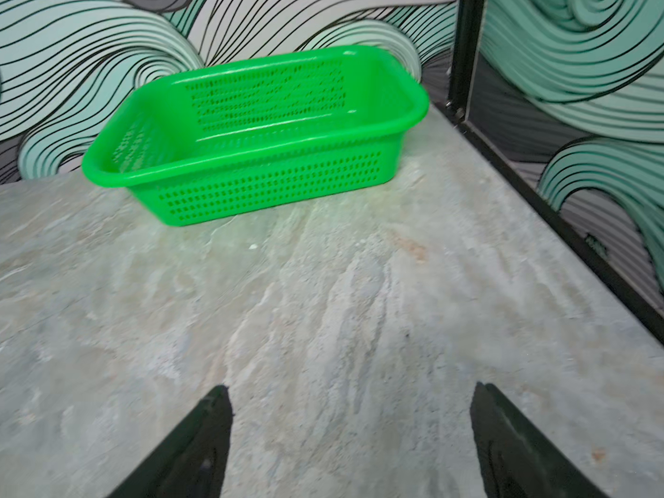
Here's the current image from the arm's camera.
What size is the bright green perforated basket along its longest edge? I need it in cm. A rough figure will do.
=> 36 centimetres
